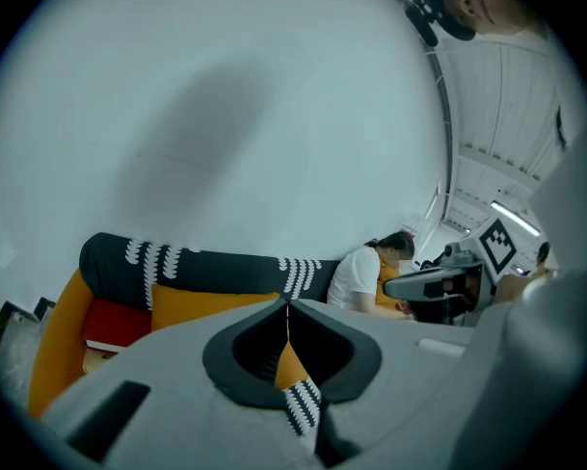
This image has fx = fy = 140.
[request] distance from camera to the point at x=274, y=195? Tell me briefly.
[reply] Maybe 53.9 cm.
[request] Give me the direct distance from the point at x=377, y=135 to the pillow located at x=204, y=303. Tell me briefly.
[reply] 113.0 cm
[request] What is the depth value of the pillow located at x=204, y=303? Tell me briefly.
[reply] Its depth is about 40.5 cm.
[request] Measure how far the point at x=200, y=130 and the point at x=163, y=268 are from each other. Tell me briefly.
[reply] Estimated: 44.8 cm.
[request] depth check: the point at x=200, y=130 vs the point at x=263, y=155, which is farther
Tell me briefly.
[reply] The point at x=263, y=155 is farther.
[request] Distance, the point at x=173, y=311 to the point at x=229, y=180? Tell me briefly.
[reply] Just about 45.0 cm.
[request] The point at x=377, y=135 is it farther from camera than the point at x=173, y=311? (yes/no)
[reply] yes
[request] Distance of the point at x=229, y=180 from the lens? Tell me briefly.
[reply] Roughly 43.0 cm from the viewpoint.
